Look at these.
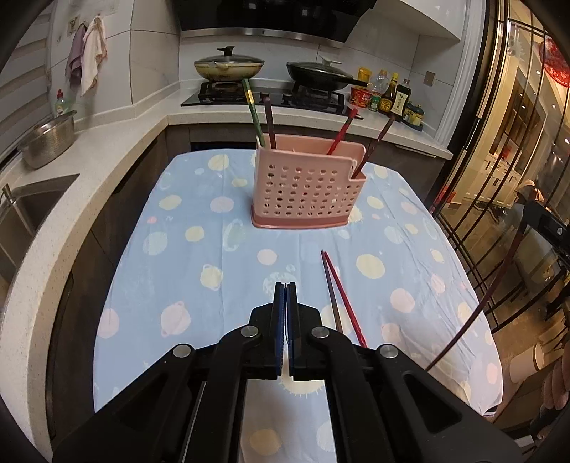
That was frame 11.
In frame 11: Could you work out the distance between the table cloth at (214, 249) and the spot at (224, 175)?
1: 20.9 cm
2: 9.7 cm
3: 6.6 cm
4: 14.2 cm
1: 20.9 cm
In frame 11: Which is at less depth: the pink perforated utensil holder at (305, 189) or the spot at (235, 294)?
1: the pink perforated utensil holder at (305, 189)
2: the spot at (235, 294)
2: the spot at (235, 294)
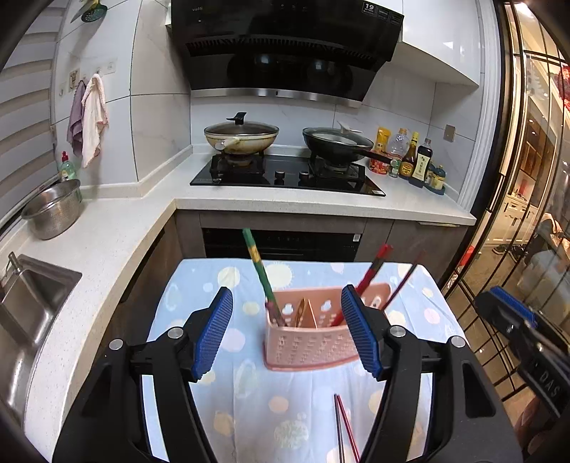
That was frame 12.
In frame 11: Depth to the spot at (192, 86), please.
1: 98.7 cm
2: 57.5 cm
1: 98.7 cm
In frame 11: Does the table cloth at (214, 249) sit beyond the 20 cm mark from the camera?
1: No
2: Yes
2: Yes
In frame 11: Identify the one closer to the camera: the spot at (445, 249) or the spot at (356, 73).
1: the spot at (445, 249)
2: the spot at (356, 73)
1: the spot at (445, 249)
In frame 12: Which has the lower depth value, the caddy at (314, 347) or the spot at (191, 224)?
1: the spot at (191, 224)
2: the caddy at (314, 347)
2: the caddy at (314, 347)
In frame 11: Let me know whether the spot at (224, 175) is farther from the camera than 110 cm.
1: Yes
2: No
2: No
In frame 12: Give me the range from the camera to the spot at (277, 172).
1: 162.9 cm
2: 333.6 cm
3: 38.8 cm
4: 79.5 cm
4: 79.5 cm
